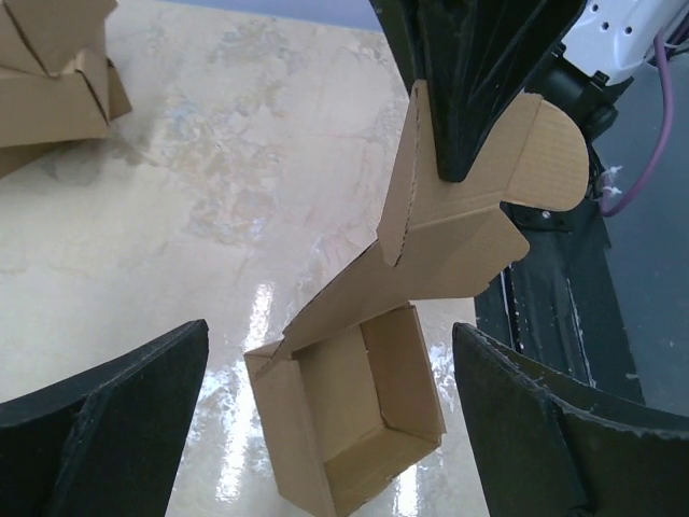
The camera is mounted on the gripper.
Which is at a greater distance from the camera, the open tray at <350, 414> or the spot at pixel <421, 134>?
open tray at <350, 414>
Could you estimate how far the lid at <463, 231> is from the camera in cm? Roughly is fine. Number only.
22
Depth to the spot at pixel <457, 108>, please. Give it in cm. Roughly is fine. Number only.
14
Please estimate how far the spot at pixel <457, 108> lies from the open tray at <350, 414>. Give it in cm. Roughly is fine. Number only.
26
